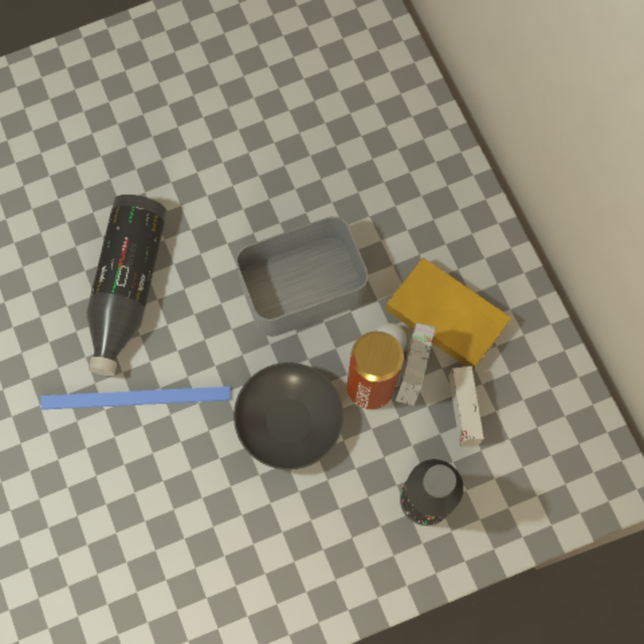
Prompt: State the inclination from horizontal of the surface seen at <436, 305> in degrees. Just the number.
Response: 0

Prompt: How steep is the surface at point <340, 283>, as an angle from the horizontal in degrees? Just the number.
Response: 0

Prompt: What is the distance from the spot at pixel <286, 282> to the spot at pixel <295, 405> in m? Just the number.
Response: 0.148

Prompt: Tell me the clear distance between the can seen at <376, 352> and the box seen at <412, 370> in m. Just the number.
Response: 0.005

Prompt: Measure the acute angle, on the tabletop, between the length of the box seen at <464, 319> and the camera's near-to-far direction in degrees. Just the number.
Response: 55

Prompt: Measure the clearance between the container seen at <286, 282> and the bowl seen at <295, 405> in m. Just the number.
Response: 0.042

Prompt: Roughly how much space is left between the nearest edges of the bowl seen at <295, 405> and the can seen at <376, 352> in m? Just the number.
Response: 0.013

